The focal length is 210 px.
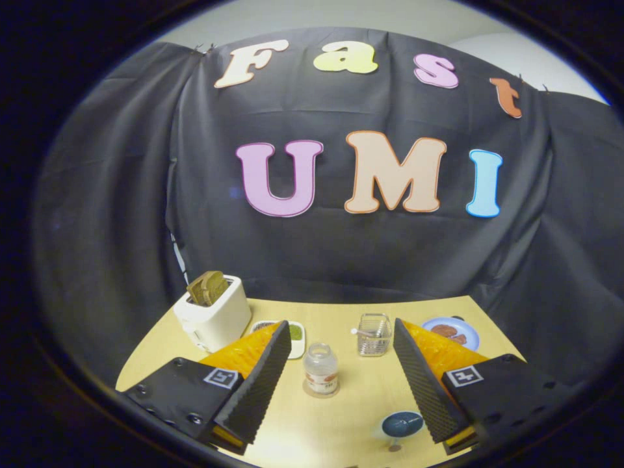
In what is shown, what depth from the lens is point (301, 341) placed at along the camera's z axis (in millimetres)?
480

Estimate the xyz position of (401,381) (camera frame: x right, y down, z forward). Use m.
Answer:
(0.185, 0.391, 0.340)

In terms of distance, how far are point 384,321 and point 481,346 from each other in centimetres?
33.0

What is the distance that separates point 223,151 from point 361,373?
2.832 feet

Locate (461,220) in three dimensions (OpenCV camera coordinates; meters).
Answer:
(0.556, -0.068, 0.656)

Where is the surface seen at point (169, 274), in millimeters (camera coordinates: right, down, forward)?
(-613, 182, 739)

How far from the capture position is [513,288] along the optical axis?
66.0 cm

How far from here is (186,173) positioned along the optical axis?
687 mm

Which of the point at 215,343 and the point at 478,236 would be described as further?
the point at 478,236

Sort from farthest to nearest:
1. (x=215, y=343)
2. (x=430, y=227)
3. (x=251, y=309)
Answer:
(x=430, y=227) > (x=251, y=309) > (x=215, y=343)

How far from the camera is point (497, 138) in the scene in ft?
1.732

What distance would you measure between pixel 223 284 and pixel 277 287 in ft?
1.135

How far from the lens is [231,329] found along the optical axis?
1.510 feet

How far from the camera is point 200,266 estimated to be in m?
0.800

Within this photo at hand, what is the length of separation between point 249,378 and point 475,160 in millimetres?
905

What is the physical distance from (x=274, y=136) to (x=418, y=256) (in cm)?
70.8

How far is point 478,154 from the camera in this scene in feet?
1.869

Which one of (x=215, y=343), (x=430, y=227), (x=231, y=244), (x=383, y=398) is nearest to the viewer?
(x=383, y=398)

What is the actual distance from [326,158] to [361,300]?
621 mm

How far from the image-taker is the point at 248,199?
0.713 meters

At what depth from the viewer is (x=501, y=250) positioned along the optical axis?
2.135 ft

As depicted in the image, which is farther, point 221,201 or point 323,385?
point 221,201

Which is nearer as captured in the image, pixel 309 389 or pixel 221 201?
pixel 309 389
